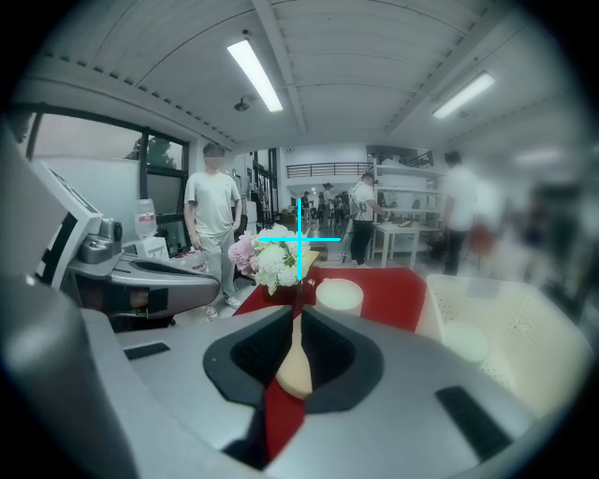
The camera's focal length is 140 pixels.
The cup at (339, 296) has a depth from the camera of 0.22 m.
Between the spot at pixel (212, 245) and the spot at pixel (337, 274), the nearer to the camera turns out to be the spot at pixel (337, 274).
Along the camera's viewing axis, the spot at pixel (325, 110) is 2.08 m out.
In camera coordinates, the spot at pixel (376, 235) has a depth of 2.57 m.
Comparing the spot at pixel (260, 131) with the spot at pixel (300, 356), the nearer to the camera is the spot at pixel (300, 356).
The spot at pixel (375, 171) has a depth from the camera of 2.31 m.
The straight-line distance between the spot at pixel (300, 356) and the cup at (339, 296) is 0.13 m.
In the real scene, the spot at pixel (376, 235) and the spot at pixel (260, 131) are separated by 3.43 m, point to point.
